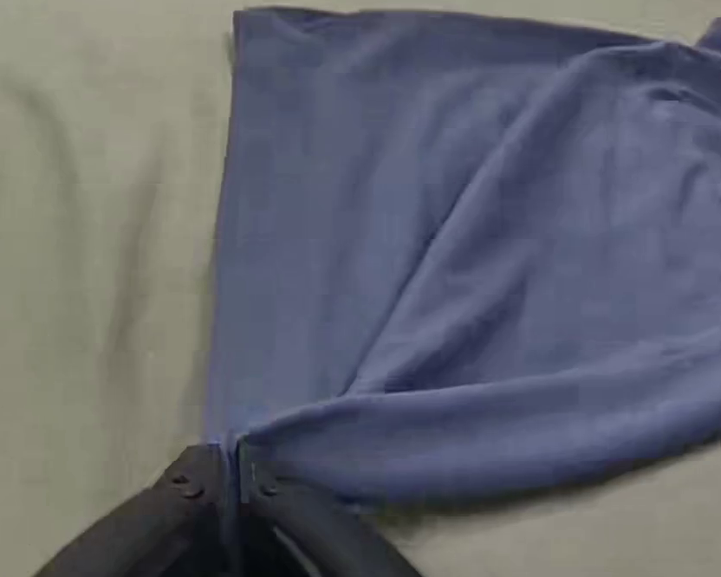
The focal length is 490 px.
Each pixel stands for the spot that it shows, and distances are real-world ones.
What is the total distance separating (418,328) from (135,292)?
11.8 centimetres

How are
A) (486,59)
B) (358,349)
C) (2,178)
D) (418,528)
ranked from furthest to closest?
(486,59) > (2,178) > (358,349) > (418,528)

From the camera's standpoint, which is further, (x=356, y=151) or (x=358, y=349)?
(x=356, y=151)

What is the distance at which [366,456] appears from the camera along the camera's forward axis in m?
0.15

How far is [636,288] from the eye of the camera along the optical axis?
0.21 m

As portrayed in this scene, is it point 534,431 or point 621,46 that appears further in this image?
point 621,46

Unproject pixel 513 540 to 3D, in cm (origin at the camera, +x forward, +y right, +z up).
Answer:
(15.1, 5.5, -8.3)

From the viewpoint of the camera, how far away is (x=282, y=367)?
0.599 ft

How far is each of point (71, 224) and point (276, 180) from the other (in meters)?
0.11

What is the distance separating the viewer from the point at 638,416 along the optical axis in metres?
0.17

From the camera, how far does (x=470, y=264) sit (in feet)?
0.67

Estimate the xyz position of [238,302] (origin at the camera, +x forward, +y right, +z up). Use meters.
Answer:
(0.198, -0.050, -0.006)

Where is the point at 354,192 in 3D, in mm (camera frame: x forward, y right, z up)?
(233, -2, 45)

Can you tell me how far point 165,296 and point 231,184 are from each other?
0.07 m

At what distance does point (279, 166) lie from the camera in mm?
244

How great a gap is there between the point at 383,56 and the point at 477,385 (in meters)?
0.22

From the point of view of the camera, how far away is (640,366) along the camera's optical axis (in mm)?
183

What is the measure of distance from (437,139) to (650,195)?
0.417 ft

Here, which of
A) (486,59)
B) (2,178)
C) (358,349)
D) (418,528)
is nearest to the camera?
(418,528)

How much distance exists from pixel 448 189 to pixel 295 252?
0.08 meters

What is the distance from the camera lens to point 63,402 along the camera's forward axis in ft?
0.53

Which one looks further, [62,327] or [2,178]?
[2,178]

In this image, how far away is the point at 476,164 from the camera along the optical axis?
0.24 meters
